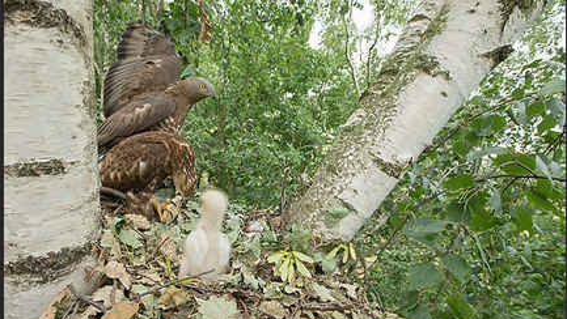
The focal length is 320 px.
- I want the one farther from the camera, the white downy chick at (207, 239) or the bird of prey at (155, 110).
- The bird of prey lies farther out.
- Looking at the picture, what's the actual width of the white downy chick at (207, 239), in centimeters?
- It measures about 9.0 centimeters.
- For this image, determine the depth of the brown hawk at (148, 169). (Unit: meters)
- The camera is 0.909 meters from the brown hawk at (148, 169).
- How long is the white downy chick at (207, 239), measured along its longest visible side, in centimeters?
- Estimated 18.6 centimeters.
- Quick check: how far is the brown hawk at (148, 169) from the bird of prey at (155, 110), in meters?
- I get 0.234 meters.
